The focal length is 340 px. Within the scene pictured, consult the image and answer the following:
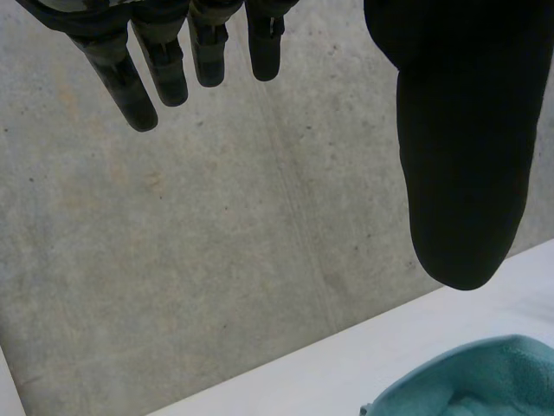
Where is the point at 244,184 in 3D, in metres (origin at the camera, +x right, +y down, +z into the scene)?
(-0.066, -0.053, 0.671)

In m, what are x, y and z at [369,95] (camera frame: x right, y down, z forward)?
(0.198, -0.250, 0.735)

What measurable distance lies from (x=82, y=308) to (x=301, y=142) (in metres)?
0.516

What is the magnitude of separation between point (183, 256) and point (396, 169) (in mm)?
485

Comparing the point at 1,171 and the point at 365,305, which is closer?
the point at 1,171

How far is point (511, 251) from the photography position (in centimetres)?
80.9

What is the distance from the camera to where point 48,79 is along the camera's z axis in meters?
0.596

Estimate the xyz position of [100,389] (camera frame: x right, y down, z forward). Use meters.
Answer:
(-0.319, 0.322, 0.607)

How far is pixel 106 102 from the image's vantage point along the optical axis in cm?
61.6

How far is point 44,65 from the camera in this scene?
1.953 ft

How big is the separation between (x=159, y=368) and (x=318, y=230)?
40.4 centimetres

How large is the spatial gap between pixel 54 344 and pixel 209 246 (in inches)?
12.45

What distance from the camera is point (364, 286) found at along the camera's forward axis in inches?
28.56

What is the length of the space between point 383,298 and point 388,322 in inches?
2.62

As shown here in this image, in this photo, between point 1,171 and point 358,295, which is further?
point 358,295

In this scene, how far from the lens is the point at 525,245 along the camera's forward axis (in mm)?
822

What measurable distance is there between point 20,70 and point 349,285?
2.407 feet

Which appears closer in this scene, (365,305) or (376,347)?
(376,347)

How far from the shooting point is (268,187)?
68.2 centimetres

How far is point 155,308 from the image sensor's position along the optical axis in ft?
2.068

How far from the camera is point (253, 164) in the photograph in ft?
2.217
